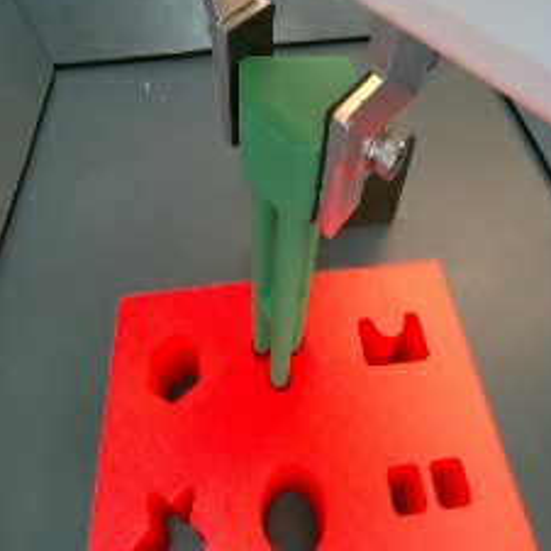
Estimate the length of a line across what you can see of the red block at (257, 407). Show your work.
Real size ≈ 22.7 cm
Edges: (108, 407), (486, 407)
Apparent size = 486 - 108 = 378 px
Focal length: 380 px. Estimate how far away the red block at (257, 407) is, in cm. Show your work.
Depth = focal length · real size / apparent size = 380 · 22.7 / 378 = 22.8 cm
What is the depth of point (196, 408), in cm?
22.9
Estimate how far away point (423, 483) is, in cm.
20.7
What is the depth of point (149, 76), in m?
0.47
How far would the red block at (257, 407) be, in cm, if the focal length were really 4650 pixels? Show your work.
Depth = focal length · real size / apparent size = 4650 · 22.7 / 378 = 279.2 cm
